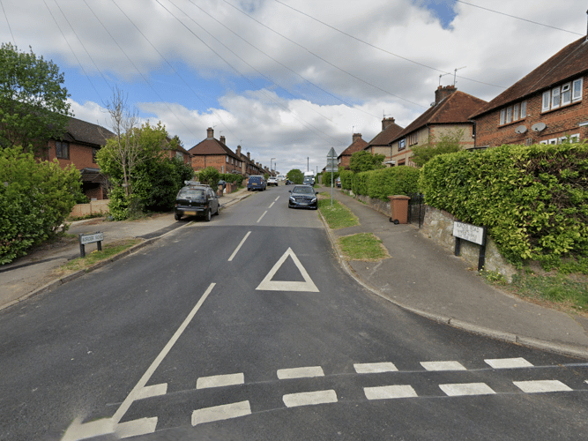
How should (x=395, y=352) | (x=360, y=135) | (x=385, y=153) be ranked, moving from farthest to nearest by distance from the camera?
(x=360, y=135), (x=385, y=153), (x=395, y=352)

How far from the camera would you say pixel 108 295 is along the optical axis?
6017 millimetres

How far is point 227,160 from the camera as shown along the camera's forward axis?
199ft

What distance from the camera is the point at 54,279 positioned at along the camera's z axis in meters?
6.74

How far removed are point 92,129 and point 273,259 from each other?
36.4 metres

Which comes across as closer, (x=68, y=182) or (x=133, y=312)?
(x=133, y=312)

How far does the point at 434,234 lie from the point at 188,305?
26.4ft

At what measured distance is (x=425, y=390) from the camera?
3.46 m

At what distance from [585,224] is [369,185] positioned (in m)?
13.2

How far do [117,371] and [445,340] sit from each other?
14.7ft

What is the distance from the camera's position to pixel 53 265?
7.77 meters

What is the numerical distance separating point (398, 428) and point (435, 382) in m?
1.02

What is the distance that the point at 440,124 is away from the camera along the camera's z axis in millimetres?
29604

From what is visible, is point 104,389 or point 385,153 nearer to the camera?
point 104,389

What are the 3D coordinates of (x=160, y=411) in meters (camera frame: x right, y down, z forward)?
(-1.28, 1.84, 2.94)

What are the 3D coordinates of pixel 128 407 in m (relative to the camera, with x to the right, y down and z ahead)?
(-1.64, 1.84, 3.00)

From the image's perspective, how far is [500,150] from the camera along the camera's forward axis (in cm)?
692

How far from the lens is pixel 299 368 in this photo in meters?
3.76

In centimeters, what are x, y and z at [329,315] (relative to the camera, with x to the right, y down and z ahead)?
(60, 164, 540)

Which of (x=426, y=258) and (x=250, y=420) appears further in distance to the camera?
(x=426, y=258)

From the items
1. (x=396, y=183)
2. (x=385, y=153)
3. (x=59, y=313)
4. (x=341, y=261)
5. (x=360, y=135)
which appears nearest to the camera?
(x=59, y=313)

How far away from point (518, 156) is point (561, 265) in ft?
7.52

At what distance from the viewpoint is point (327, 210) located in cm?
1946
